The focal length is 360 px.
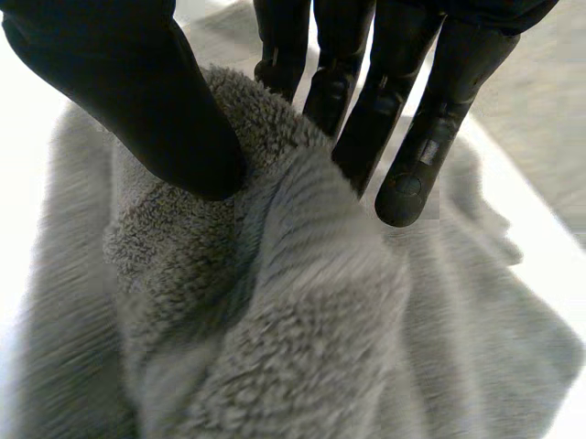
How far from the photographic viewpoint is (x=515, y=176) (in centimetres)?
59.9

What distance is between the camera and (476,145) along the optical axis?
0.57m

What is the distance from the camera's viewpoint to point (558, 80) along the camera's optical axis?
60.4 centimetres

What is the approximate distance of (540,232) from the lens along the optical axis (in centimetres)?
47.7

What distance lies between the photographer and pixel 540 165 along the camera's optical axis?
62.1cm

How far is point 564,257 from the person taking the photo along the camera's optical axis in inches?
18.65

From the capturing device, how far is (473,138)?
1.939 feet

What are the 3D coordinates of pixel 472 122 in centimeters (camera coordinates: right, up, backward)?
(34.6, 17.9, -67.6)

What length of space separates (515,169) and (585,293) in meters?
0.28

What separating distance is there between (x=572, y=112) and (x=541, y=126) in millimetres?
46

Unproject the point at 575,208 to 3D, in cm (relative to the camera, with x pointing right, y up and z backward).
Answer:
(46.5, 1.4, -58.1)

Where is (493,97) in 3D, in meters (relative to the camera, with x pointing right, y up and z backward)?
(0.391, 0.229, -0.685)

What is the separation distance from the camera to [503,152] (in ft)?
2.18

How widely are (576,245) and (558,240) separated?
0.266ft

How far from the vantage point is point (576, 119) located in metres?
0.58
